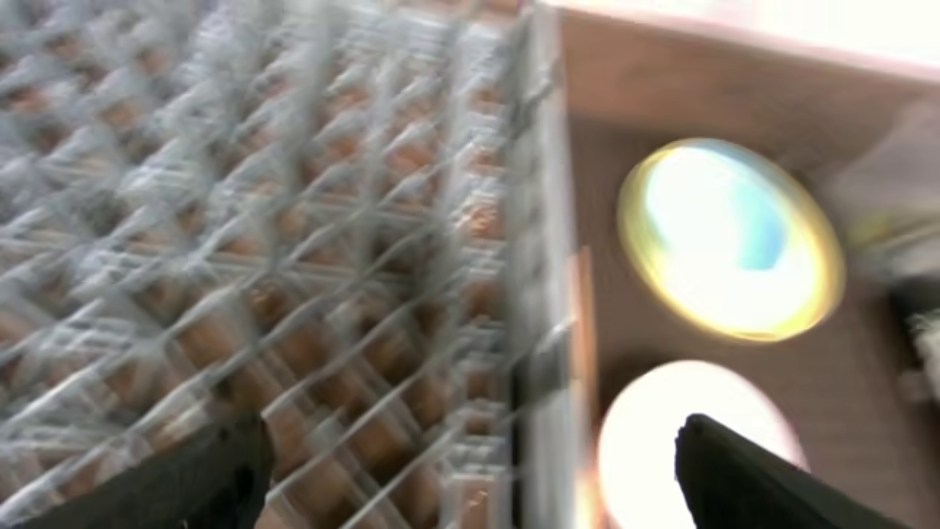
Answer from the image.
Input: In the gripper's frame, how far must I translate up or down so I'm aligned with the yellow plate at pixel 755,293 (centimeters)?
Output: Down by 12.3 centimeters.
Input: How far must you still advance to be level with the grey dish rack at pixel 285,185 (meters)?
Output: 0.254 meters.
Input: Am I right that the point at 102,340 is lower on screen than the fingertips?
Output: No.
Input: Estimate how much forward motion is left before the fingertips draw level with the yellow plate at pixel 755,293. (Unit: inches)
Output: 10.8 inches.
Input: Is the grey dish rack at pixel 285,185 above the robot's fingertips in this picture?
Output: Yes.
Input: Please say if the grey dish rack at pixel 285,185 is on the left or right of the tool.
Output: Left.
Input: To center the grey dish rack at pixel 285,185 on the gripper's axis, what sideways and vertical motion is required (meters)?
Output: Left by 0.132 meters; down by 0.025 meters.
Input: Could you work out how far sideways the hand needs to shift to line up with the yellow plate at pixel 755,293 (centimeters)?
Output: Right by 23.5 centimeters.
